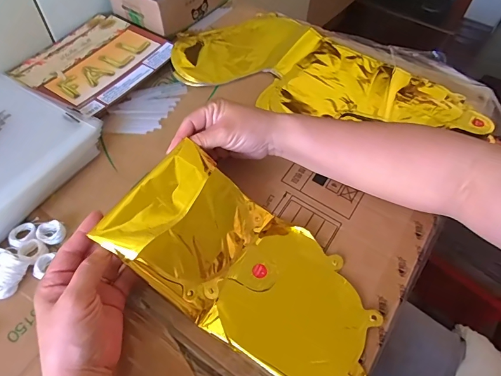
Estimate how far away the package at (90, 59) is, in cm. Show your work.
Opposite edges: (8, 75), (171, 45)
Real size ≈ 25.3 cm
Apparent size = √((171 - 8)² + (75 - 45)²) = 166 px
Focal length ≈ 370 px
Distance = focal length · real size / apparent size = 370 · 25.3 / 166 = 56.4 cm
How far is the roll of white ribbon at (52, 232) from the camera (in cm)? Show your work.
Opposite edges: (35, 232), (66, 232)
Real size ≈ 3.4 cm
Apparent size = 66 - 35 = 31 px
Distance = focal length · real size / apparent size = 370 · 3.4 / 31 = 40.6 cm
